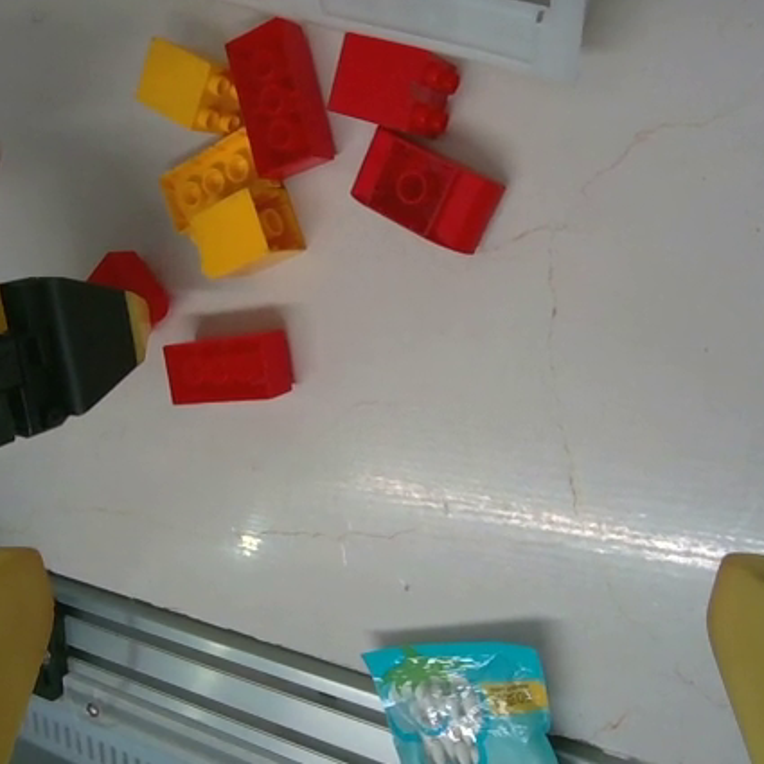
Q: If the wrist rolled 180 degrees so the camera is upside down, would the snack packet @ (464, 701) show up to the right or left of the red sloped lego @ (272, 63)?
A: left
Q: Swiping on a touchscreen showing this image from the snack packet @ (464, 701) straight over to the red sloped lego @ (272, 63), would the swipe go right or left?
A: left
